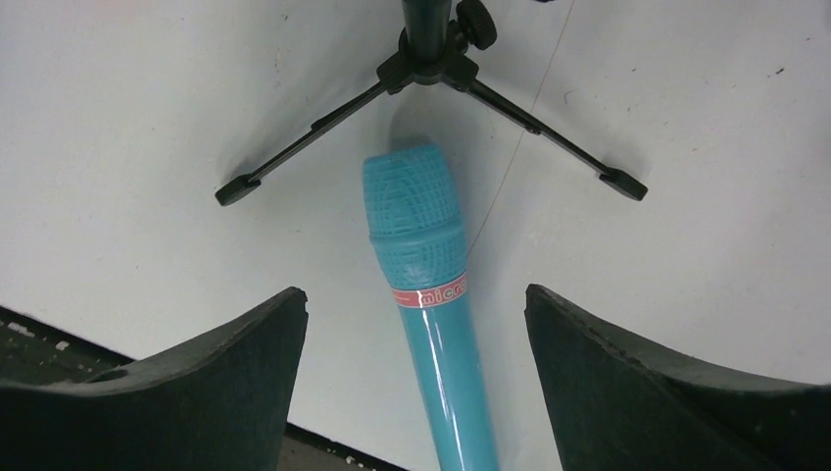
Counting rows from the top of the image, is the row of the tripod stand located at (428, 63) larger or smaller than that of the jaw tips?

smaller

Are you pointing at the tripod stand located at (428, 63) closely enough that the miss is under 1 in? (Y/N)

N

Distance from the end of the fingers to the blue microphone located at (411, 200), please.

~4.3 cm

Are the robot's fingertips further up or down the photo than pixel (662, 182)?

down

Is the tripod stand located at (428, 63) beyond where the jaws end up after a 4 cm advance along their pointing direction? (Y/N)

Y

